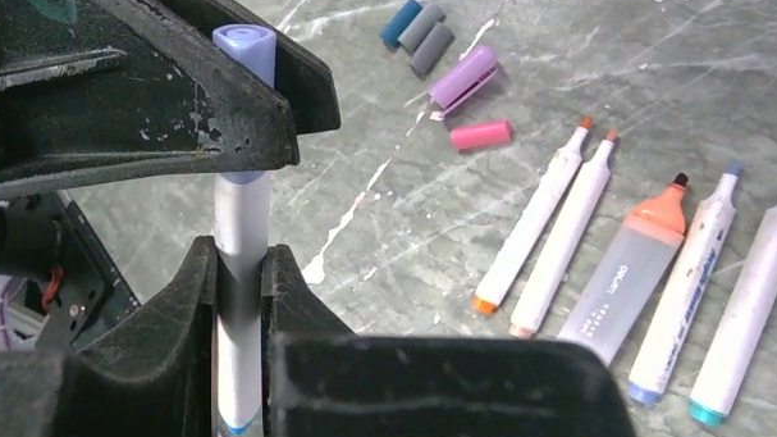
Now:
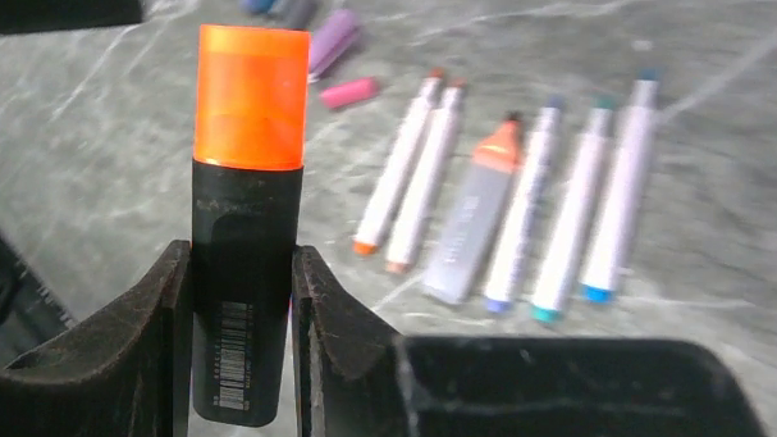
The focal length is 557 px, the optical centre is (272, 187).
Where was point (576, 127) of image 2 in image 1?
[760, 200]
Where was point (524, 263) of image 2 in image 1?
[683, 350]
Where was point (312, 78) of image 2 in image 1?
[440, 116]
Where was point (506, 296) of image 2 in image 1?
[657, 386]
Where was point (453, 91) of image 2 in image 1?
[605, 144]
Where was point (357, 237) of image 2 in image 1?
[478, 293]
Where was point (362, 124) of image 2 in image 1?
[494, 171]
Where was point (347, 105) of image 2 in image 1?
[478, 148]
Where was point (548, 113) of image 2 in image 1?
[727, 180]
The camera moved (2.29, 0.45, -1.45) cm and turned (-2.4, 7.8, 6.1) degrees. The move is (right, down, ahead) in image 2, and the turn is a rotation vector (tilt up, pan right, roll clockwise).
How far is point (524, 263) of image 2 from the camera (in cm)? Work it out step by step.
In image 1: (683, 350)
Lens distortion: small
Corrected for the turn = (683, 350) rotated by (2.4, -7.8, -6.1) degrees = (585, 276)
Shift in x = 585 - 524 = 61 px
Pixels from centre = 585 - 272 = 313 px
Depth = (focal length * move right - pixels from centre * move ahead) / shift = (557 * 2.29 - 313 * (-1.45)) / 61 = (1275.53 - (-453.85)) / 61 = 1729.38 / 61 = 28.4 cm
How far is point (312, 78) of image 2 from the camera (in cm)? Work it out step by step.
In image 1: (440, 116)
Lens distortion: small
Corrected for the turn = (440, 116) rotated by (2.4, -7.8, -6.1) degrees = (352, 82)
Shift in x = 352 - 312 = 40 px
Pixels from centre = 352 - 272 = 80 px
Depth = (focal length * move right - pixels from centre * move ahead) / shift = (557 * 2.29 - 80 * (-1.45)) / 40 = (1275.53 - (-116)) / 40 = 1391.53 / 40 = 34.8 cm
